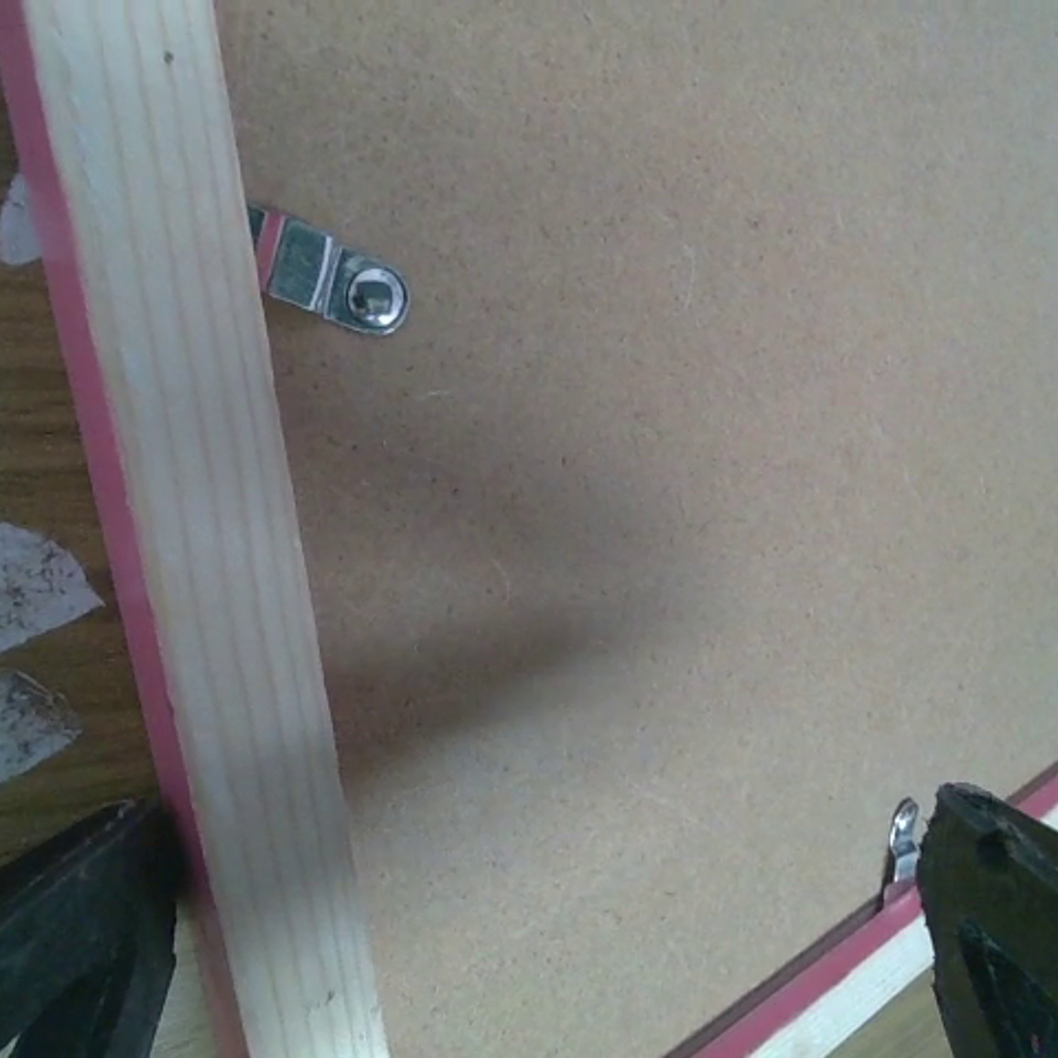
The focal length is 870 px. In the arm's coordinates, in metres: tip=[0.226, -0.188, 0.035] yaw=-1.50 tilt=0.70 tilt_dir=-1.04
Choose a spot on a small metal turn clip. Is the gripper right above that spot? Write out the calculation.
Small metal turn clip: at (309, 270)
Going straight down, the gripper lands at: (409, 756)
Gap right in the picture ≈ -0.012 m
Gap up in the picture ≈ 0.065 m
Picture right, in the arm's axes = (cos(yaw), sin(yaw)) = (cos(-1.50), sin(-1.50)) = (0.071, -0.997)
Picture up, in the arm's axes = (-sin(yaw), cos(yaw)) = (0.997, 0.071)
Move = gap right · picture right + gap up · picture up = -0.012 · (0.071, -0.997) + 0.065 · (0.997, 0.071) = (0.064, 0.017) m
Target = tip + move = (0.226, -0.188) + (0.064, 0.017) = (0.290, -0.171) m
Distance to move = √(0.064² + 0.017²) = 0.066 m
Lined up (within 0.02 m)? 0.066 ≥ 0.02, so no
